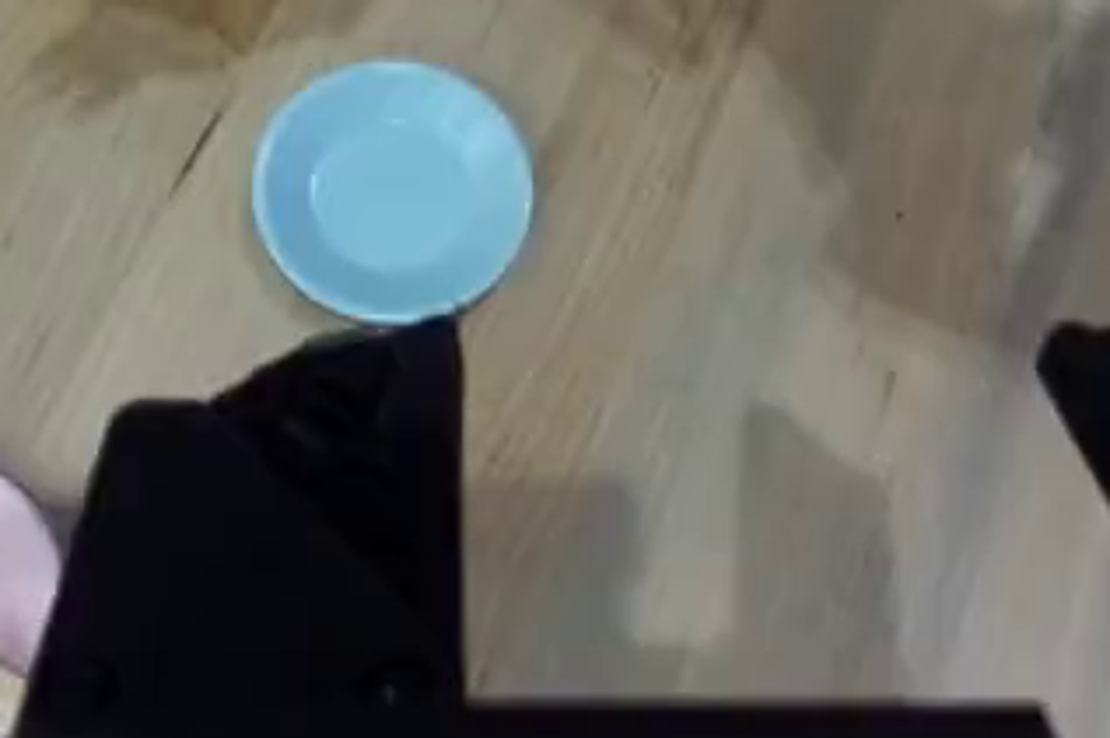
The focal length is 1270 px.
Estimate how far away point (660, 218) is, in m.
0.379
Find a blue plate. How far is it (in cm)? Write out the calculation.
Pixel: (393, 159)
Opposite edges: (253, 194), (530, 194)
Size in pixels = 530 - 253 = 277 px
Physical size ≈ 7.8 cm
Distance from the camera = focal length * physical size / size in pixels = 1270 * 7.8 / 277 = 35.8 cm
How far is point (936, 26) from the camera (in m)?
0.409
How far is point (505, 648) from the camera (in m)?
0.336
